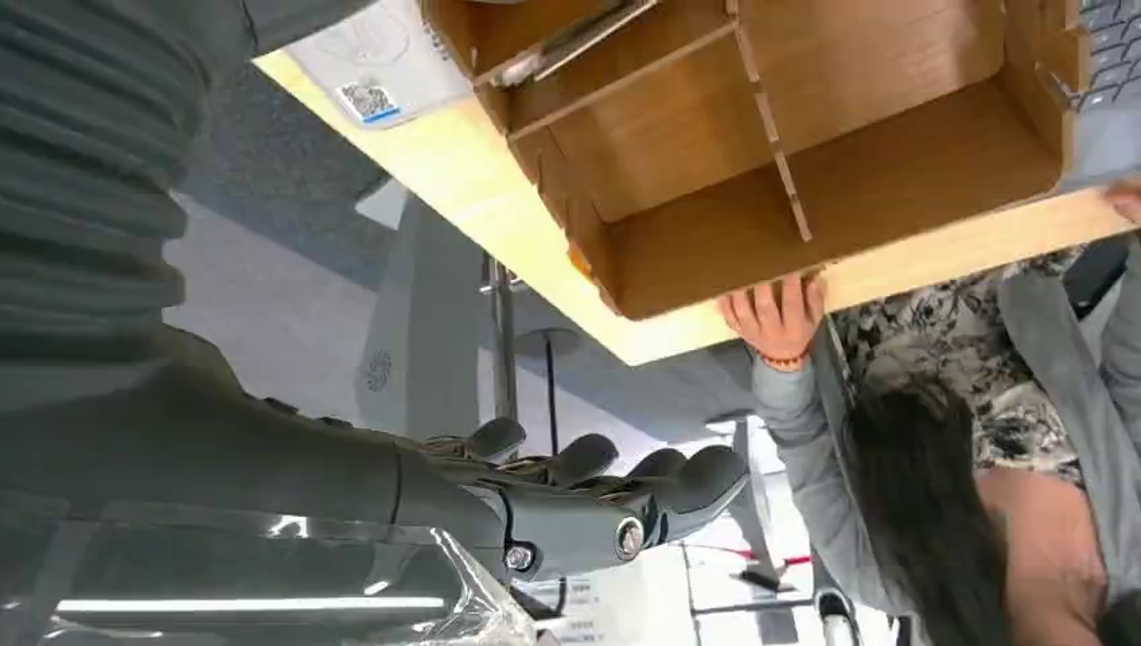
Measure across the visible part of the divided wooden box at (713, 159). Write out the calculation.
Actual size: about 21.0 cm
Edge pixels: (517, 159), (1067, 159)
Size in the image = 1067 - 517 = 550 px
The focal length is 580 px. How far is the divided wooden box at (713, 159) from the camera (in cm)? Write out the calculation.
Depth = focal length * actual size / size in the image = 580 * 21.0 / 550 = 22.1 cm
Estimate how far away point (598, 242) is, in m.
0.289
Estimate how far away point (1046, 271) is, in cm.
72.0
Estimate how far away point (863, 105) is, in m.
0.257
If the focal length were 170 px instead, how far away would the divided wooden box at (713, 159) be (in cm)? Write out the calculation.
Depth = focal length * actual size / size in the image = 170 * 21.0 / 550 = 6.5 cm
